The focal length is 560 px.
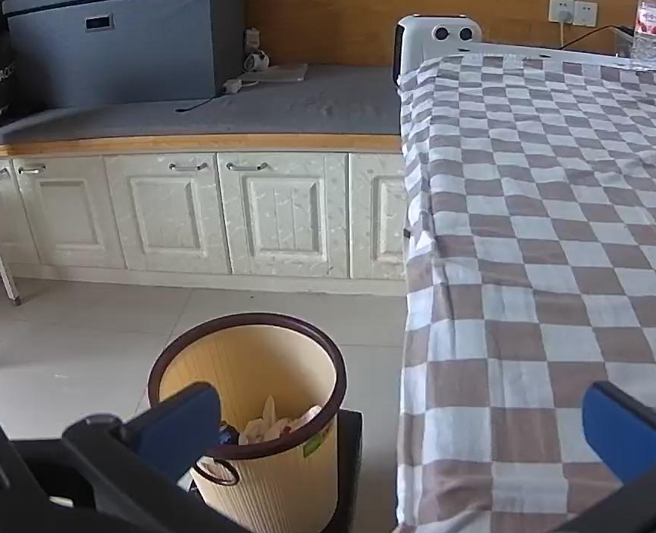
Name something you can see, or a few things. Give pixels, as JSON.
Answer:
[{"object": "water bottle", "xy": [649, 23]}, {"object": "trash", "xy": [281, 423]}]

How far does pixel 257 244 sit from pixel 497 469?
1350 mm

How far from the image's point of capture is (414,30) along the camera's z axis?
1355mm

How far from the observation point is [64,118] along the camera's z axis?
153.6cm

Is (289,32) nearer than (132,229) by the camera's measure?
No

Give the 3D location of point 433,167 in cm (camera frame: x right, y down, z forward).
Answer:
(11.2, -10.6, 58.6)

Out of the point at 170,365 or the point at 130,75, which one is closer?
the point at 170,365

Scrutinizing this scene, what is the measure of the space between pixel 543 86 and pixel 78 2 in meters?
1.338

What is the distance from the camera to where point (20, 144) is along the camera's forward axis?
57.18 inches

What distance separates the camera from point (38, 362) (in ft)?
4.692

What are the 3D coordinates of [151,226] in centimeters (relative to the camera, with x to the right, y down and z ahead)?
(-51.7, -11.1, 158.3)

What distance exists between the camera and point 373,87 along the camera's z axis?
1578 mm

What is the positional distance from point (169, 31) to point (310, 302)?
2.880ft

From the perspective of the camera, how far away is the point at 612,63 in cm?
93.6

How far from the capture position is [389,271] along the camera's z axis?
1.570m

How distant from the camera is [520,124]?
70.1 cm

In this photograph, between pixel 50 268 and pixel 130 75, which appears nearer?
pixel 130 75

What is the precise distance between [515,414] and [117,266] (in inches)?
62.45
